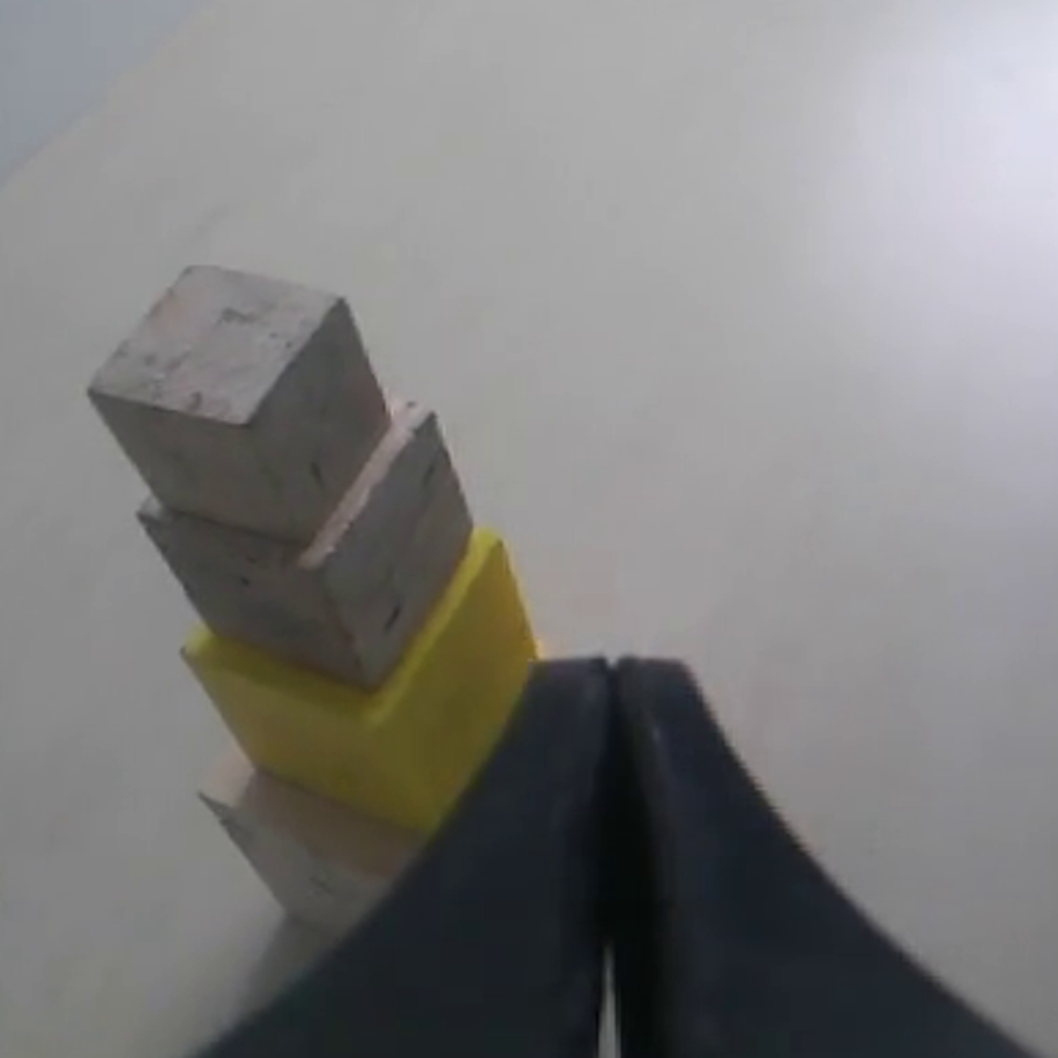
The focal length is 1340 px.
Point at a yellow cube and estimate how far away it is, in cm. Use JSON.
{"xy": [392, 750], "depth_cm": 31.9}
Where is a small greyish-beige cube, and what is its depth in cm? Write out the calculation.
Location: (241, 400)
Edge pixels: (144, 321), (354, 478)
Apparent size = sqrt((354 - 144)^2 + (478 - 321)^2) = 262 px
Physical size: about 5.4 cm
Distance = focal length * physical size / apparent size = 1340 * 5.4 / 262 = 27.6 cm
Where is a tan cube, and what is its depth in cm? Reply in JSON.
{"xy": [326, 859], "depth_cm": 35.7}
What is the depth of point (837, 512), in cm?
50.7
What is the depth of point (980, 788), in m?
0.43
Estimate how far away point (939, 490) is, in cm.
50.8
